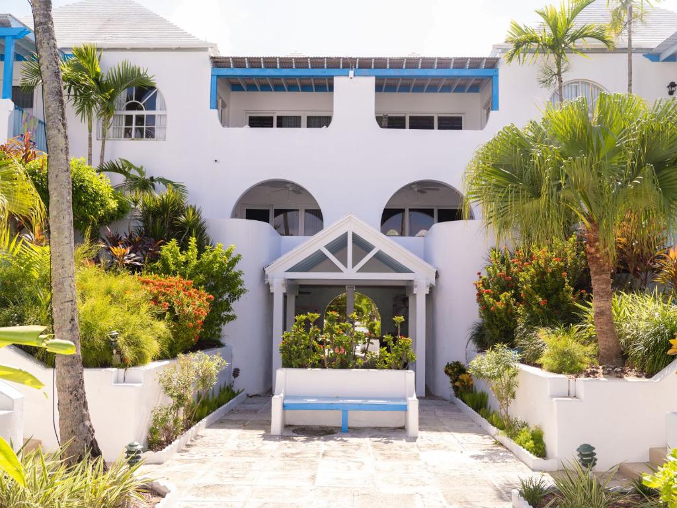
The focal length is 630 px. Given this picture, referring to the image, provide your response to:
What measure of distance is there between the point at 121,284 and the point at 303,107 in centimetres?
1094

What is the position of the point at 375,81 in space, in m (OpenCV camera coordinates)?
(1.01, -4.75, 17.31)

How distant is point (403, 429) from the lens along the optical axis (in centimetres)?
968

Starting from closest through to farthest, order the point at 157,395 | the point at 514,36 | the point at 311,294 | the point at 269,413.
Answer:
the point at 157,395, the point at 269,413, the point at 514,36, the point at 311,294

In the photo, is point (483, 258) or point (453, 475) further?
point (483, 258)

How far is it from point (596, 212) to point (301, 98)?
1298 cm

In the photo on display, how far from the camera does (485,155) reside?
8750 millimetres

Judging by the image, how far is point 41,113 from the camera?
56.1ft

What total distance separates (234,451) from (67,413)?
2946 millimetres

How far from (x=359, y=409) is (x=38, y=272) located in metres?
4.95

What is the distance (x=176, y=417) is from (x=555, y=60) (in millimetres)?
13374

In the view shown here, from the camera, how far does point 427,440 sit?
29.2ft

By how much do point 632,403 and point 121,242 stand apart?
9.80m

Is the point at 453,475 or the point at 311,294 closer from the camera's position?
the point at 453,475

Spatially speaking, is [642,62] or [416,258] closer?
[416,258]

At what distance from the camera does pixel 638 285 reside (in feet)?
38.2

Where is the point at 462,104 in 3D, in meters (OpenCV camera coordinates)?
(3.76, -4.52, 19.12)

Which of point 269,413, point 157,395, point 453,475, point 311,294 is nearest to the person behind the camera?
point 453,475

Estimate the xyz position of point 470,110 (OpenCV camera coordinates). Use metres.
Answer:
(3.99, -4.35, 19.09)

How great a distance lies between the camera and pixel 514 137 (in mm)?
8578

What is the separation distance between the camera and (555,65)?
1662cm

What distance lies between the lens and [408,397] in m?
9.48

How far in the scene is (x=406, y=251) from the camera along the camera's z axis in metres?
13.1
